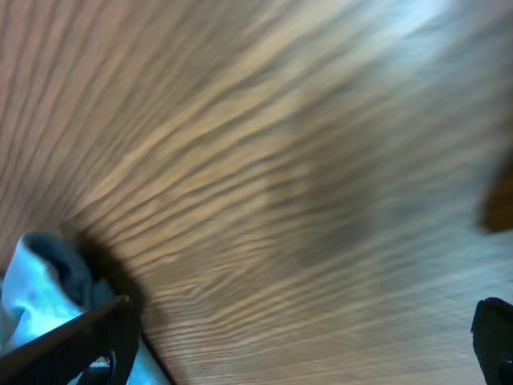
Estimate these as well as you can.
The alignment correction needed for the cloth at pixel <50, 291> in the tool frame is 13.5 cm left and 5.8 cm down.
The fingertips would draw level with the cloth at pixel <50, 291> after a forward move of 7.4 cm.
